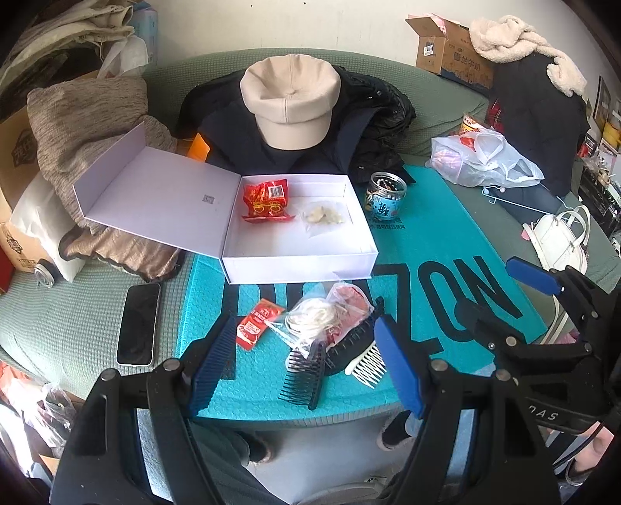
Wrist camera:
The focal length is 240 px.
How far into the scene is the teal mat at x=427, y=218, counting from the camera, in metres? No need to be exact. 0.55 m.
Please report the distance between the lens and the open white box at x=303, y=256. In metres, please. No need to be exact. 0.36 m.
Can you see whether the spot at x=499, y=210 or the spot at x=361, y=259 is farther from the camera? The spot at x=499, y=210.
need distance the spot at x=499, y=210 to the open white box at x=303, y=256
In metres, please. No need to be exact. 0.78 m.
I need to know: is the spot at x=491, y=129 nearer the camera than the spot at x=130, y=179 is? (yes/no) No.
quick q: the spot at x=186, y=96 farther from cam than the spot at x=129, y=94? (yes/no) Yes.
What distance is the spot at x=328, y=227 from the camera at, in metres? No need to be exact. 0.49 m.
